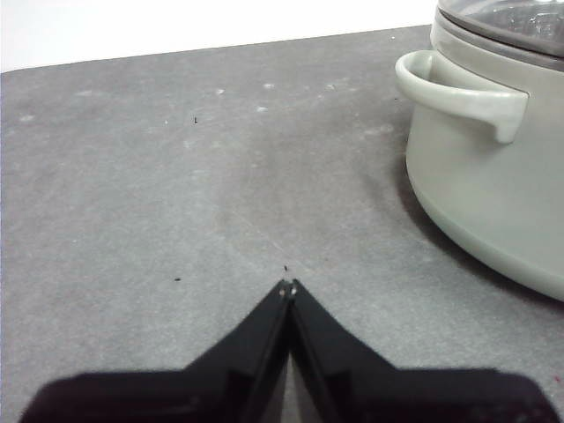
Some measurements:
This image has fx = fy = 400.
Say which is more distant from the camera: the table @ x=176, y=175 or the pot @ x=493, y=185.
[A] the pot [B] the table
B
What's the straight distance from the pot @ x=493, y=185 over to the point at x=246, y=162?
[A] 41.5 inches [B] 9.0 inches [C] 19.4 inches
B
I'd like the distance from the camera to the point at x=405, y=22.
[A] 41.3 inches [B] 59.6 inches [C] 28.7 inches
C
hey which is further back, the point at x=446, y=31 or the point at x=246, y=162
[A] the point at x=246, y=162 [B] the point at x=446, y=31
A
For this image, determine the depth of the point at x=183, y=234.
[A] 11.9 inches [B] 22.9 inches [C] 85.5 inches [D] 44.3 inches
A
